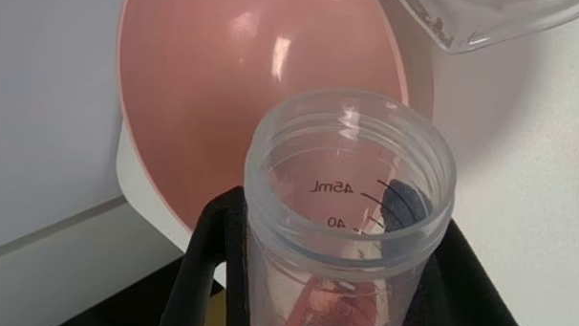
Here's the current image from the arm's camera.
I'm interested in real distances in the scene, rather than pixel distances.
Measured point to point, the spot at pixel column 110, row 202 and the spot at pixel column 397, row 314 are 40 centimeters apart.
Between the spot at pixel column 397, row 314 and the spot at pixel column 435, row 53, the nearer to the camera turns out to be the spot at pixel column 397, row 314.
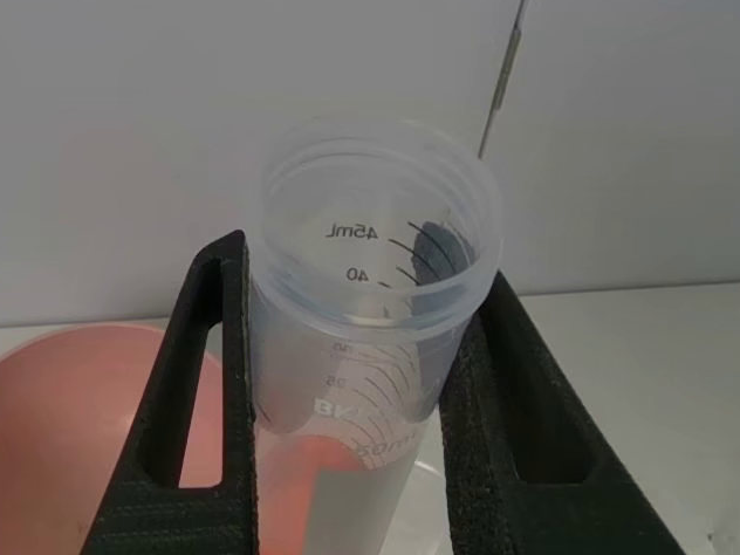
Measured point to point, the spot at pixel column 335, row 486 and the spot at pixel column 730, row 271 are 51 centimeters apart.
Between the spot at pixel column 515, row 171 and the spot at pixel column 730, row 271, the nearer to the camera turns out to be the spot at pixel column 515, row 171.
